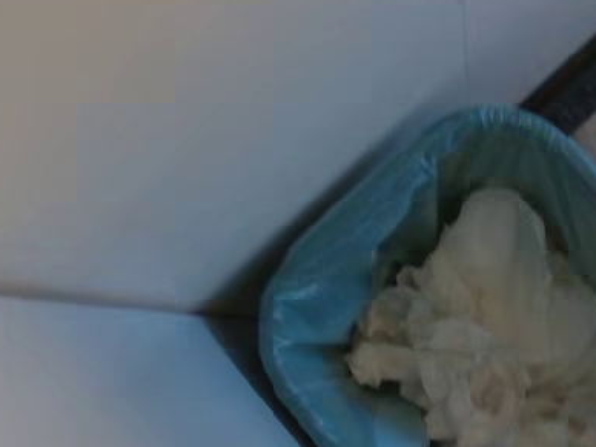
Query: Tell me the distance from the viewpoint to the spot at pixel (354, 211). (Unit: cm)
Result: 64.2 centimeters
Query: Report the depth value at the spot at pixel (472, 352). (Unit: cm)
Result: 79.8 centimeters
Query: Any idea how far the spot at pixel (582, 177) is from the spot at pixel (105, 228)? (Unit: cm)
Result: 32.8 centimeters
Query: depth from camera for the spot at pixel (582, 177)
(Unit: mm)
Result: 610 millimeters
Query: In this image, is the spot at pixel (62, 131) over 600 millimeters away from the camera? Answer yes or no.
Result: No
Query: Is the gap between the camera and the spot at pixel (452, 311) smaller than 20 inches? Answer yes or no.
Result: No
